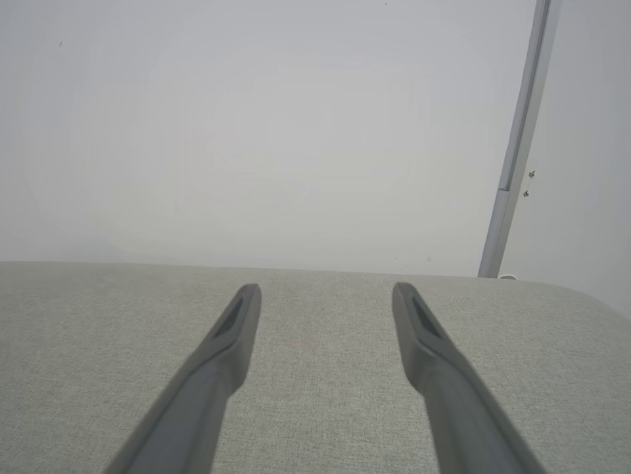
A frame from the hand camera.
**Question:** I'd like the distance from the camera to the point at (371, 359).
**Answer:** 303 millimeters

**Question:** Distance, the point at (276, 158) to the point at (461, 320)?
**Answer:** 415 millimeters

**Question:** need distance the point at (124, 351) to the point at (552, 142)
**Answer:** 762 millimeters

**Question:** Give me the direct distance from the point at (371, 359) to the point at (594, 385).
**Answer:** 191 millimeters

